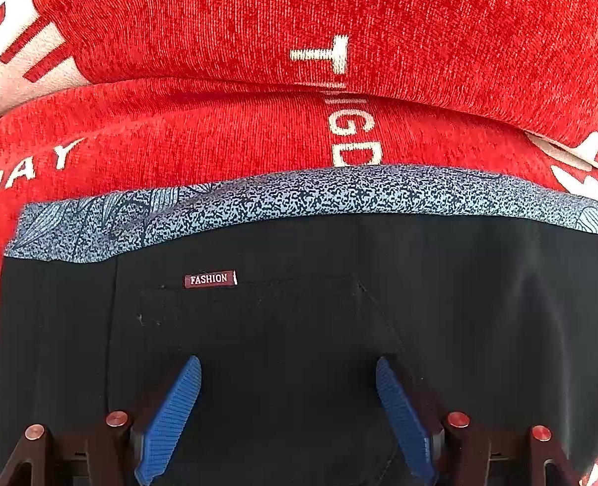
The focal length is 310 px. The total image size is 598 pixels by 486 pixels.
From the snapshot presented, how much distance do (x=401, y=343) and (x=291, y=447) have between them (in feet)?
0.23

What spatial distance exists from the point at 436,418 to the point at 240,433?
8.5cm

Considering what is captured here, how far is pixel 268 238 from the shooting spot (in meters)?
0.15

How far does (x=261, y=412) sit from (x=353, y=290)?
70 mm

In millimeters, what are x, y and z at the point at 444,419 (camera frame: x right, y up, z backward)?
(43, -49, -70)

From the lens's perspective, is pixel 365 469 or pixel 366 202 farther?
pixel 366 202

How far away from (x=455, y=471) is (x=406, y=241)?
0.12 m

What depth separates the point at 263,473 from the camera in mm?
106

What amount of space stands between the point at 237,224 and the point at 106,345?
94mm

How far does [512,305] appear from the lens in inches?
5.50

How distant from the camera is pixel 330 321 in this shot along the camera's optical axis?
0.445 ft

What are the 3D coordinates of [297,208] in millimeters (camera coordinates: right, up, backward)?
(-1, 18, -157)

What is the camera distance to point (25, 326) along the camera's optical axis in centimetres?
13.0

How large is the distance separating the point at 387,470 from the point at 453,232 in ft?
0.42

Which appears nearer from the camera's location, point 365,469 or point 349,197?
point 365,469

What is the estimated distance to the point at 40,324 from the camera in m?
0.13

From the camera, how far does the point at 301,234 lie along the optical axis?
0.15 m

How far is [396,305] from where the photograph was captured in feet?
0.46

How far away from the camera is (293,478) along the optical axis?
10.5 cm

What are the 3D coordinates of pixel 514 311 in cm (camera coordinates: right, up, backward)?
(12.2, -3.4, -13.8)
